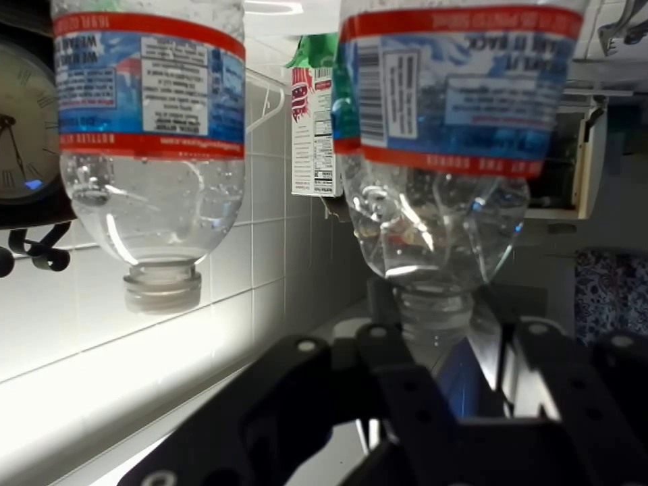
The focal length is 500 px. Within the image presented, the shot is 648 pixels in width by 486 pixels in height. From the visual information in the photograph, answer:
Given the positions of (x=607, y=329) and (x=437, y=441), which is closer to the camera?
(x=437, y=441)

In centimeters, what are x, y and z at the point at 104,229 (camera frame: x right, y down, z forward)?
(-7.5, -0.5, 17.2)

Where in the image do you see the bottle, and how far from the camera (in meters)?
(455, 102), 0.126 meters

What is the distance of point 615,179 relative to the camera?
1.295 meters

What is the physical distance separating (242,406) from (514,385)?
7.2 cm

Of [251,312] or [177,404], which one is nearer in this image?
[177,404]

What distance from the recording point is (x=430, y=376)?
0.324 feet

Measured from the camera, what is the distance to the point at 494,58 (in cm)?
12.0

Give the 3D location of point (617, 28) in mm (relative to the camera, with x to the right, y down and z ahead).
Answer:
(268, -196, 443)

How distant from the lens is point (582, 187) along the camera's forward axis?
0.782 meters

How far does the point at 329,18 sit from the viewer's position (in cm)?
40.4

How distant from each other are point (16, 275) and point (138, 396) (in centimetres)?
23.1

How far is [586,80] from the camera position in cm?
66.8

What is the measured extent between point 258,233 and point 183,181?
68.3 cm

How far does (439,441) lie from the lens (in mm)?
79

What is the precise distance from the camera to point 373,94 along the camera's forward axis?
0.133 meters

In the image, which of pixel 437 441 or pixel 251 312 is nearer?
pixel 437 441

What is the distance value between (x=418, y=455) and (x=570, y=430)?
0.093 feet
